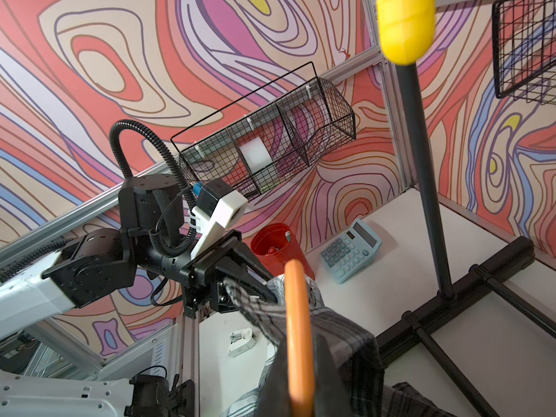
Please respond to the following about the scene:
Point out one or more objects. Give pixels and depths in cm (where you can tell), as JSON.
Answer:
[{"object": "red cup", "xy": [275, 247]}, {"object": "calculator", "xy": [349, 251], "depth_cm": 68.7}, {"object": "orange hanger", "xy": [298, 332]}]

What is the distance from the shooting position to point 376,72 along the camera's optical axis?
676mm

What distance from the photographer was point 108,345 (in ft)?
2.679

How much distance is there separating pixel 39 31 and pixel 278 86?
0.433m

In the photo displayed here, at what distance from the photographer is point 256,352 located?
0.622 m

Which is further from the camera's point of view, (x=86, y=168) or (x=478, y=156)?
(x=86, y=168)

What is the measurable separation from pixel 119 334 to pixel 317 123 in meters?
0.749

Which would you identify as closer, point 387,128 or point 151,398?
point 151,398

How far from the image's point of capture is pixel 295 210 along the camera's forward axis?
79.3cm

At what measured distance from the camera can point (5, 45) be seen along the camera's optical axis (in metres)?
0.510

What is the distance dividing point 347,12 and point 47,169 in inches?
28.20

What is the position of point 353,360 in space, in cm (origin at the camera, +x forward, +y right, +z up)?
(14.4, 4.0, -7.4)

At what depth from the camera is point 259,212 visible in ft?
2.525

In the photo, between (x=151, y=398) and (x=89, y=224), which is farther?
(x=89, y=224)

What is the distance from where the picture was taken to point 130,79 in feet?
1.873

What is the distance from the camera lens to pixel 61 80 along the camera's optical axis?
0.548 metres

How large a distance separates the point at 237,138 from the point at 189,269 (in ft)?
1.181

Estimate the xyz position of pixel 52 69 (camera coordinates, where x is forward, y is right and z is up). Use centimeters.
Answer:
(53.8, -40.9, 24.0)
